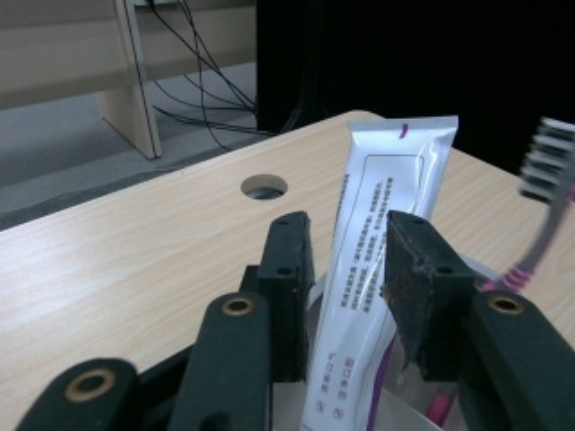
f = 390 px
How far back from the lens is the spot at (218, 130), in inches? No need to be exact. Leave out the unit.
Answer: 75
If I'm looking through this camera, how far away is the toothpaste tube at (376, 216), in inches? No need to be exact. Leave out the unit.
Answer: 6
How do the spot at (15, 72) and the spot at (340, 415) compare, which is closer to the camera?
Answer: spot at (340, 415)
